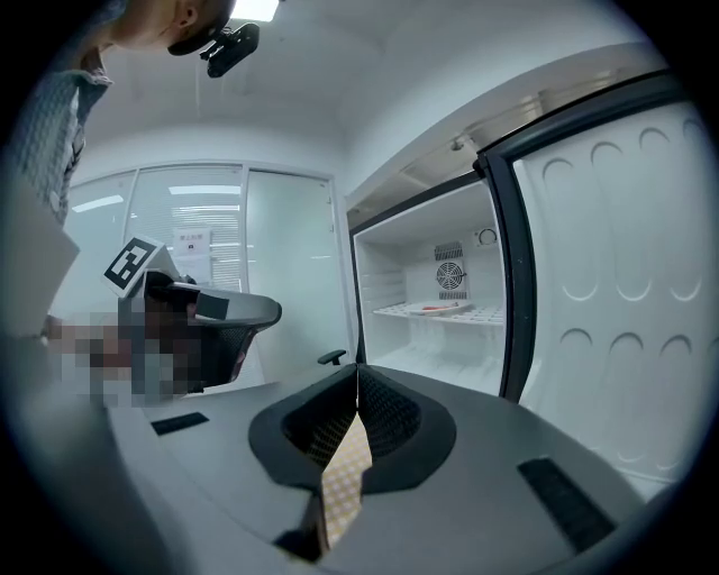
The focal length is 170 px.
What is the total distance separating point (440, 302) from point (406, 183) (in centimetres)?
354.6

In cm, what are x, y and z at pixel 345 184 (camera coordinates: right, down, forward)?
(-17.6, -119.8, 186.1)

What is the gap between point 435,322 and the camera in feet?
1.728

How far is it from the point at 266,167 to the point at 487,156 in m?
1.861

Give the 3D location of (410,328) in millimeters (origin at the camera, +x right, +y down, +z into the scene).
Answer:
(188, 164, 609)

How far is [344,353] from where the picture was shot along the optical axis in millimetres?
1138

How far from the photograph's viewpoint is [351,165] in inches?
69.81

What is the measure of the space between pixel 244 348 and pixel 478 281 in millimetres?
511

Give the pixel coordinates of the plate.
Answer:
(440, 307)

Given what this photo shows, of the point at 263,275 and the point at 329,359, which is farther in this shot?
the point at 263,275

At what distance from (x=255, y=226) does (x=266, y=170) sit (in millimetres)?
601

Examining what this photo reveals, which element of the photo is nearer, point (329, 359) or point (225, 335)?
point (225, 335)

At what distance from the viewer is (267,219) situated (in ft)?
4.540

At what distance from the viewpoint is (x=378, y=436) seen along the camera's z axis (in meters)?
0.077

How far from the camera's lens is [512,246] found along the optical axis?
6.08 inches

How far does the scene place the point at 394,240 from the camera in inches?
20.79

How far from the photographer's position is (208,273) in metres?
1.075

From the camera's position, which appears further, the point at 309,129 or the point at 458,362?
the point at 309,129
